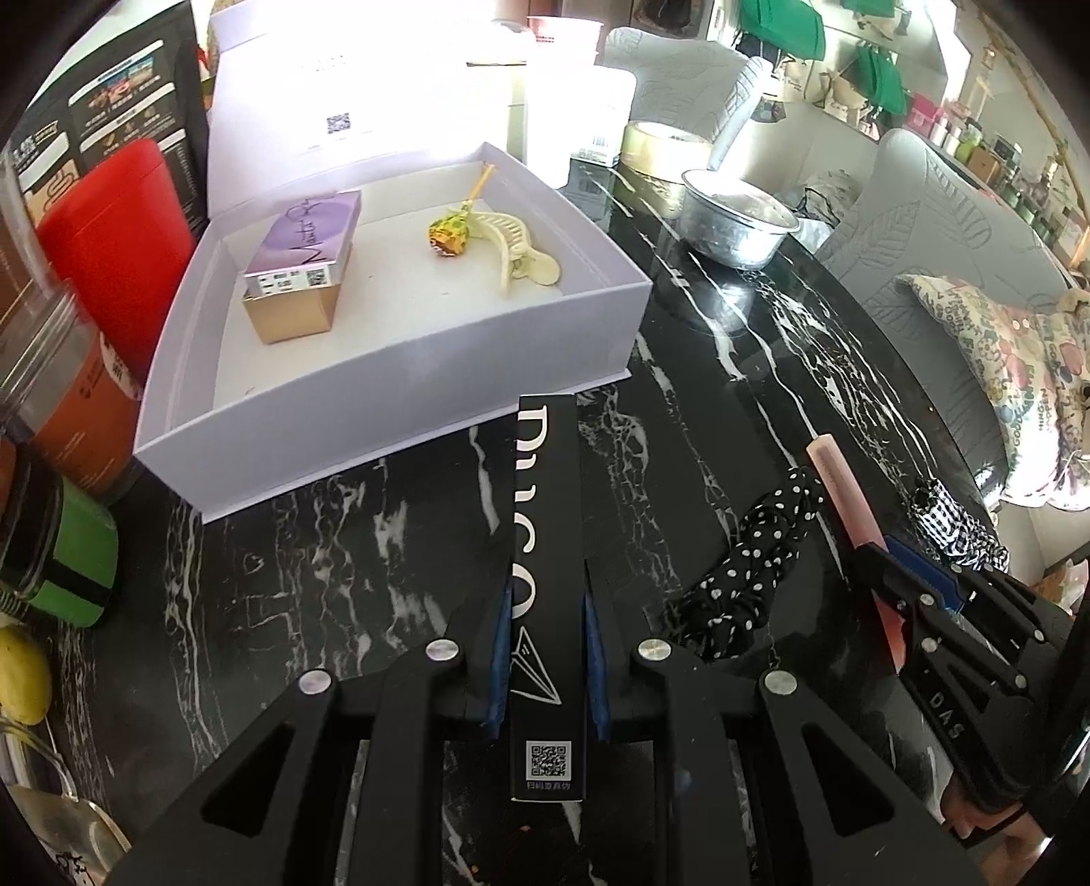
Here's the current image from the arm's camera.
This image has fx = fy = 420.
Query: Which is it in the photo: is the white box near (x=240, y=420) up or down from the long black box near (x=546, y=705)?
Result: Up.
Query: Does the long black box near (x=546, y=705) come in narrower than 3.8 cm? Write 1 for yes and 0 for no.
Result: 1
Query: To bring the long black box near (x=546, y=705) to the white box near (x=240, y=420), should the robot move it toward the left or the right side of the image?
Result: Left.
